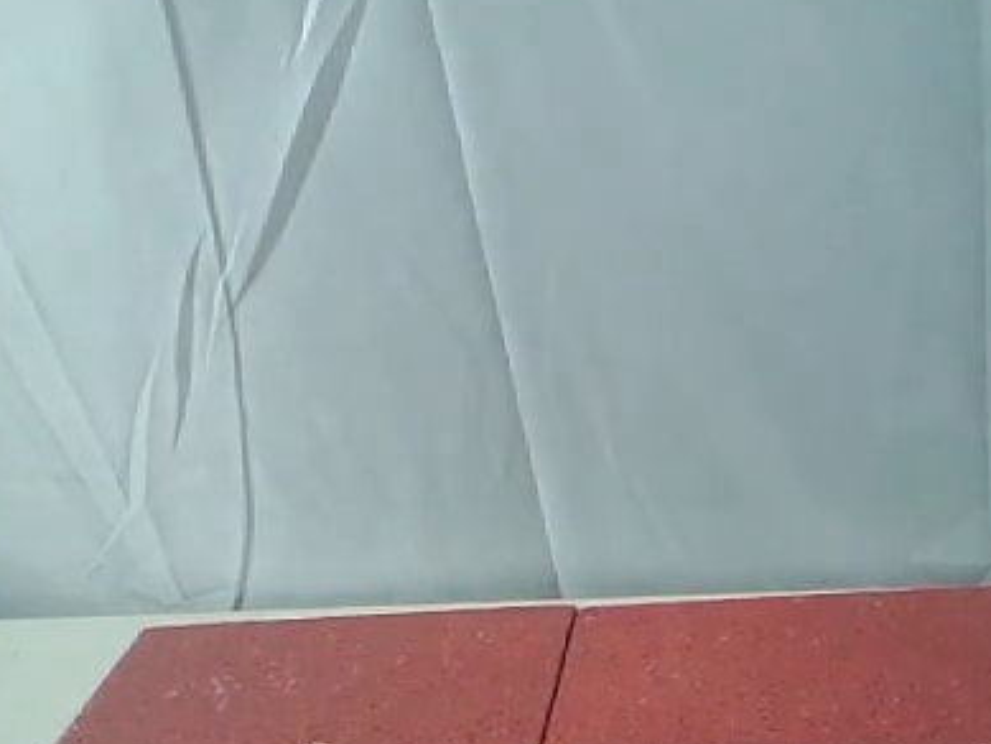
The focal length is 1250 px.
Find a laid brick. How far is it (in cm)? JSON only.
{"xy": [370, 689], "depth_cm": 59.7}
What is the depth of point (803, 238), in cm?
60.9
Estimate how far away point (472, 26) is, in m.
0.582
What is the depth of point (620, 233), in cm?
62.3
